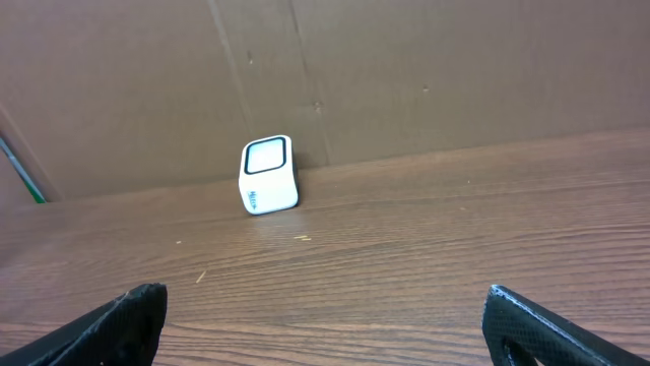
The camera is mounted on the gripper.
Tell me the distance from the viewpoint to the spot at pixel (233, 343). (Unit: mm)
I'd say 322 mm.

Of the spot at pixel (530, 69) and the spot at pixel (77, 327), is the latter farther from the camera?
no

how far is the spot at pixel (641, 245) from the spot at pixel (570, 115) in real life
(Unit: mm)
Looks like 291 mm.

what is distance of the spot at pixel (570, 115) to the camera
(Unit: mm)
I'd say 530 mm.

Could you estimate how much farther the spot at pixel (203, 16) is from the camera than the spot at pixel (641, 245), in mm?
by 271 mm

Distance of the spot at pixel (334, 139) from the lens, in mm?
Its depth is about 639 mm.

